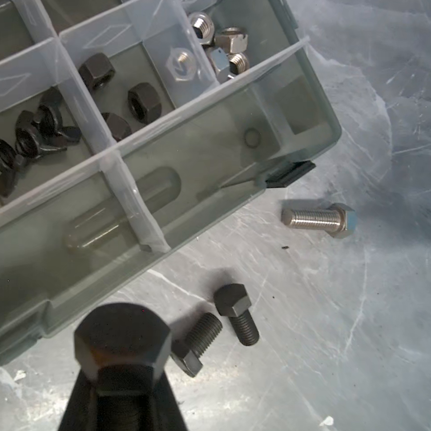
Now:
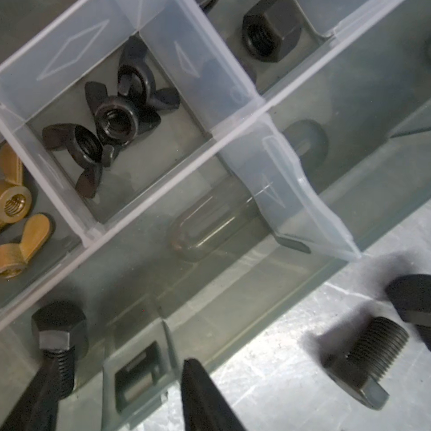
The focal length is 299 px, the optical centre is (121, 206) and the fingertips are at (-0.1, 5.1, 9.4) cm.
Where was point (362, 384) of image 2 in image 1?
[185, 355]
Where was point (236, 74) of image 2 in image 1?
[100, 123]
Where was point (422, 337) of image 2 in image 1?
[234, 330]
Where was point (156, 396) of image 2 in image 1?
[26, 335]
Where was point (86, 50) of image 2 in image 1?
[12, 89]
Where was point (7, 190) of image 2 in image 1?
out of view
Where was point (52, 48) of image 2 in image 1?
out of view
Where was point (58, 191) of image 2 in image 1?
out of view
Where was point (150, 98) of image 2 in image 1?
[57, 130]
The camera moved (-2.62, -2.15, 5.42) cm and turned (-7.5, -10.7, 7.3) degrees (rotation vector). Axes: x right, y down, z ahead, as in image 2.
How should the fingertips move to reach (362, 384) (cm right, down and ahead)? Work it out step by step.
Match in image 1: (185, 355)
Lens distortion: small
Without the rotation = (185, 355) rotated by (7.5, 10.7, -7.3) degrees = (258, 304)
Shift in x = 258 - 362 = -104 px
Pixels from centre = 258 - 121 = 137 px
Depth = (focal length * move right - pixels from centre * move ahead) / shift = (299 * (-2.62) - 137 * 5.42) / (-104) = (-783.38 - 742.54) / (-104) = -1525.92 / (-104) = 14.7 cm
Right of the camera ~ 11.9 cm
Down from the camera ~ 8.2 cm
Offset = (right, down, depth) - fingertips = (11.9, 8.2, 14.7) - (-0.1, 5.1, 9.4) = (12.0, 3.1, 5.3) cm
Is that point where the fingertips would close? no
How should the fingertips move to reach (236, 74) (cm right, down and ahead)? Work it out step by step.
Match in image 1: (100, 123)
Lens distortion: small
Without the rotation = (100, 123) rotated by (7.5, 10.7, -7.3) degrees = (143, 79)
Shift in x = 143 - 236 = -93 px
Pixels from centre = 143 - 121 = 22 px
Depth = (focal length * move right - pixels from centre * move ahead) / shift = (299 * (-2.62) - 22 * 5.42) / (-93) = (-783.38 - 119.24) / (-93) = -902.62 / (-93) = 9.7 cm
Right of the camera ~ 3.8 cm
Down from the camera ~ -4.0 cm
Offset = (right, down, depth) - fingertips = (3.8, -4.0, 9.7) - (-0.1, 5.1, 9.4) = (3.9, -9.1, 0.3) cm
Is that point where the fingertips would close? no
